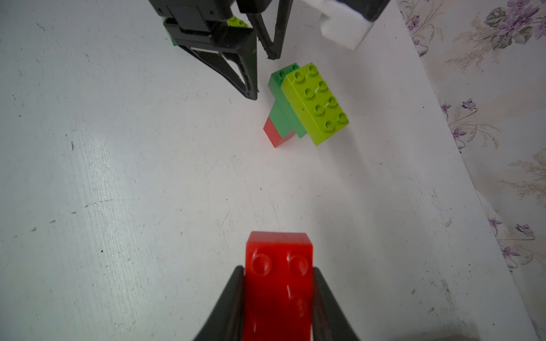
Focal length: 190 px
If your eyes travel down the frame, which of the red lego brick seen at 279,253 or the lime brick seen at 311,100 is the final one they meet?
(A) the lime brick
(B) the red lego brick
B
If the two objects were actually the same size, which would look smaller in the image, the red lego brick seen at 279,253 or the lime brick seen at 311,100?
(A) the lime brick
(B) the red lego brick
A
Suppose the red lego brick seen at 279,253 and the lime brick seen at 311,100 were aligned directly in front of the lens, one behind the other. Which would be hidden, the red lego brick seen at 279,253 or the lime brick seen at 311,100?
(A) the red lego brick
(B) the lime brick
B
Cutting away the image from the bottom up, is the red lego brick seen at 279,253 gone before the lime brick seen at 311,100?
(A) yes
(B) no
A
